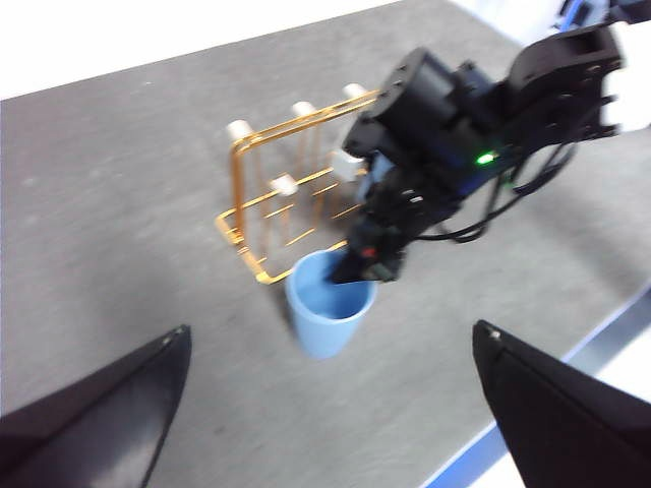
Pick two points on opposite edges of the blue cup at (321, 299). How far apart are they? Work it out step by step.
Actual span ≈ 8.0 cm
Endpoints: (293, 272), (354, 329)
Apparent span = √((354 - 293)² + (329 - 272)²) = 83 px
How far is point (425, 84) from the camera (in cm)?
32.1
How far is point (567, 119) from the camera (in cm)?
30.9
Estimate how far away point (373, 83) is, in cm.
84.3
